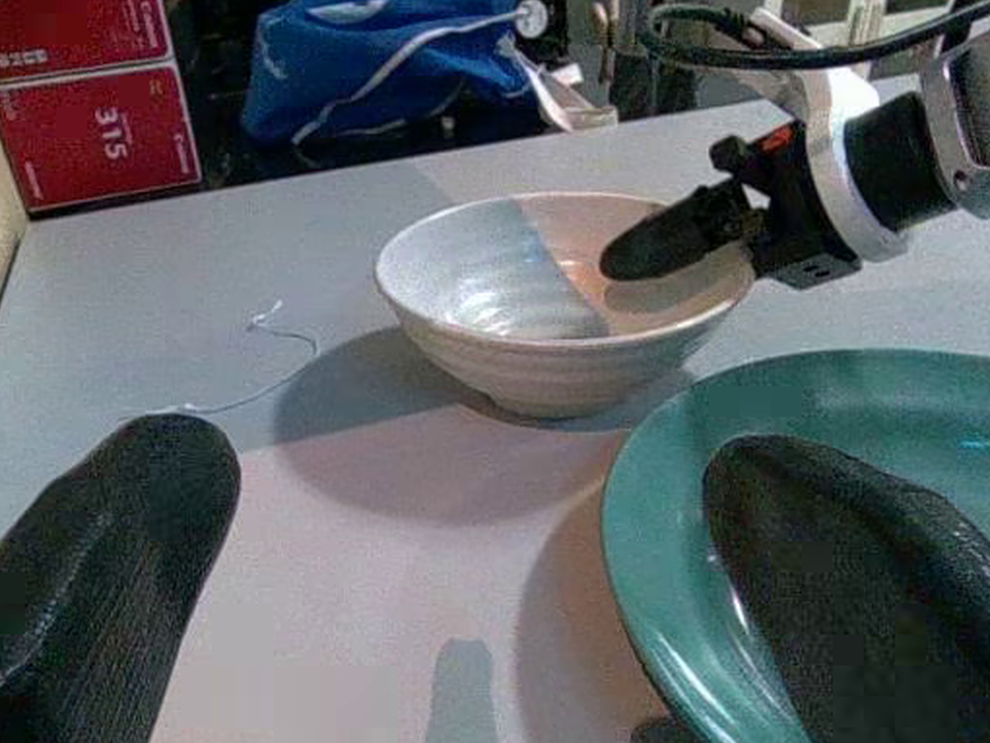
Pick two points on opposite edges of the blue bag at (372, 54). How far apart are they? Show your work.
Real span ≈ 25.9 cm
Edge pixels: (253, 72), (512, 35)
Span in the image = √((512 − 253)² + (72 − 35)²) = 262 px
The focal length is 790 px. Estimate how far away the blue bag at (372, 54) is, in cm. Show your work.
Depth = focal length × real span ÷ span in the image = 790 × 25.9 ÷ 262 = 78.1 cm
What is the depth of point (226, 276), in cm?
51.2
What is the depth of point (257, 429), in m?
0.36
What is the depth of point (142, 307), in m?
0.48
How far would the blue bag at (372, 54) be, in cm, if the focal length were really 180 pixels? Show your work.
Depth = focal length × real span ÷ span in the image = 180 × 25.9 ÷ 262 = 17.8 cm
